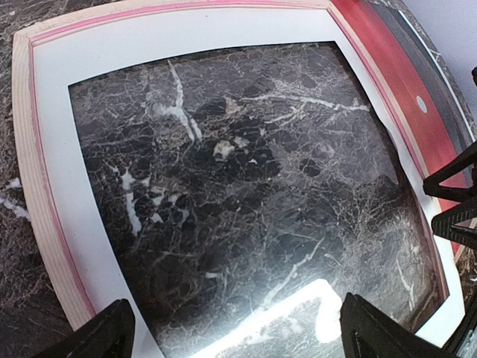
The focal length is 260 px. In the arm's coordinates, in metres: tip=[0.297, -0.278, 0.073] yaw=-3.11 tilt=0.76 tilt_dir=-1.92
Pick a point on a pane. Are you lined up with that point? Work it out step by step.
Pane: at (252, 190)
Where the gripper would land, going straight down: (205, 293)
Error right in the image: about 0.031 m
Error up in the image: about 0.067 m
Image right, in the arm's axes = (cos(yaw), sin(yaw)) = (cos(-3.11), sin(-3.11)) = (-1.000, -0.032)
Image up, in the arm's axes = (-sin(yaw), cos(yaw)) = (0.032, -1.000)
Move = error right * image right + error up * image up = 0.031 * (-1.000, -0.032) + 0.067 * (0.032, -1.000) = (-0.029, -0.068) m
New position = tip + move = (0.297, -0.278) + (-0.029, -0.068) = (0.268, -0.346) m
Length of the move = sqrt((-0.029)^2 + (-0.068)^2) = 0.074 m
Lined up (within 0.02 m)? 0.074 >= 0.02, so no
